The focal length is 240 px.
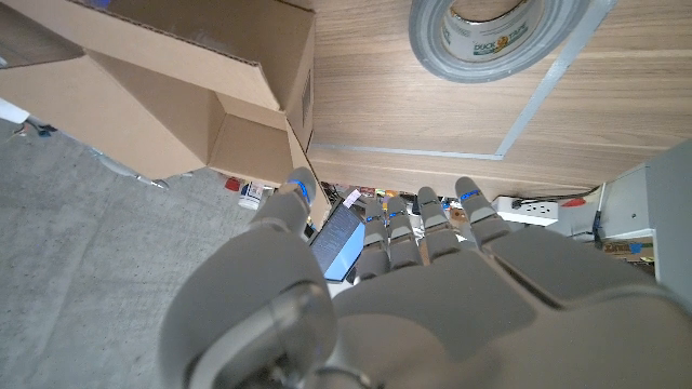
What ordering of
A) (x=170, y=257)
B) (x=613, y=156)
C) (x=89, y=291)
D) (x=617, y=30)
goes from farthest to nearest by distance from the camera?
1. (x=170, y=257)
2. (x=89, y=291)
3. (x=613, y=156)
4. (x=617, y=30)

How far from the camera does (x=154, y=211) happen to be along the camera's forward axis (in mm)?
1031

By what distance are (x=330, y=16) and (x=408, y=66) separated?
0.12 meters

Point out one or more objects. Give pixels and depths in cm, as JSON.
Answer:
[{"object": "roll", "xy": [500, 31], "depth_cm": 24.5}]

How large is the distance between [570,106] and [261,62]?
418 millimetres

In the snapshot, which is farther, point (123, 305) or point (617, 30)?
point (123, 305)

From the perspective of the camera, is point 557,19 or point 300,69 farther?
point 300,69

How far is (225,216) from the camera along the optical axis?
4.592ft

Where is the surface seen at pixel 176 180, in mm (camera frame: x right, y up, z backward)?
(-789, 109, -1109)

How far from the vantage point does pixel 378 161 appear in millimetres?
633

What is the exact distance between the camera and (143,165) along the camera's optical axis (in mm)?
454

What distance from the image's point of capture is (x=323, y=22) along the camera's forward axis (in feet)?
0.99

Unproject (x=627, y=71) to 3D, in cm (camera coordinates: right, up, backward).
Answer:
(32.4, 14.3, -27.7)

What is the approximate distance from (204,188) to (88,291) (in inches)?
22.38

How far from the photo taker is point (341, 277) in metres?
1.42

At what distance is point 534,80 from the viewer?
0.31 metres

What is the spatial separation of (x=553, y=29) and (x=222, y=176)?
1.43m

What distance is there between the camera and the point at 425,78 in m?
0.35
